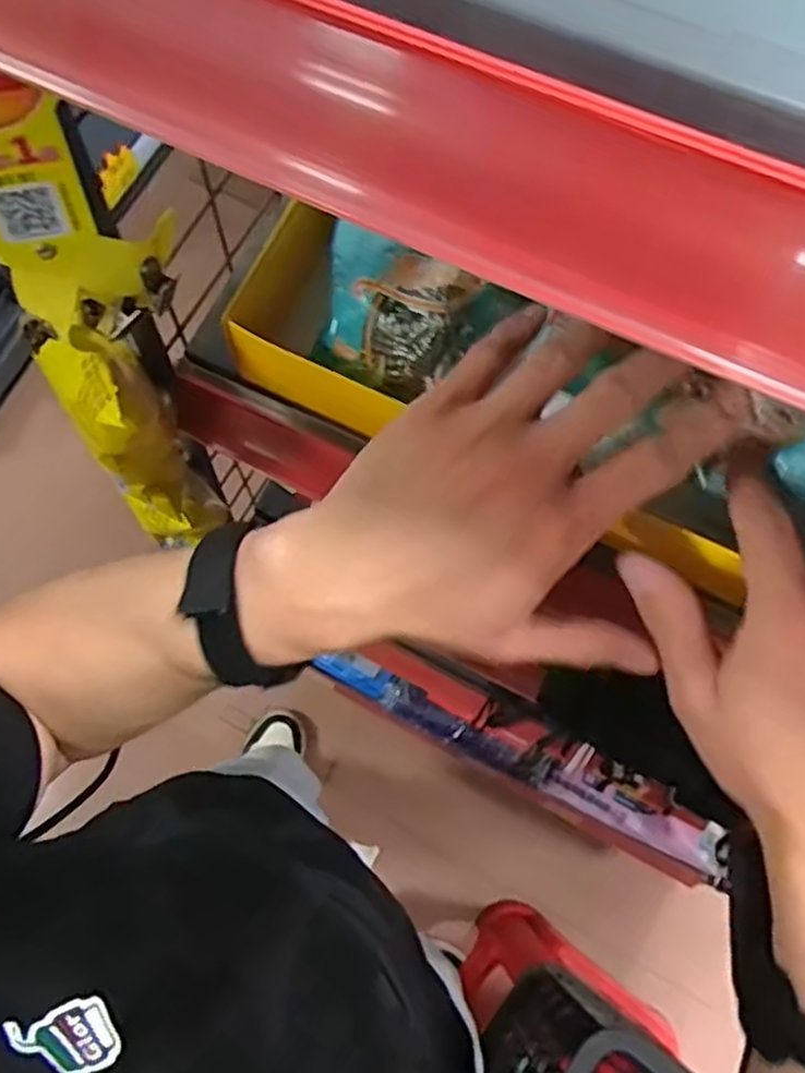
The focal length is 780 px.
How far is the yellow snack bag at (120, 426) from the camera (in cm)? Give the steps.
Endpoints: (52, 335), (192, 544)
Actual span ≈ 13.8 cm
Apparent span = √((192 - 52)² + (544 - 335)²) = 252 px
Depth = focal length · actual span / apparent span = 780 · 13.8 / 252 = 42.7 cm
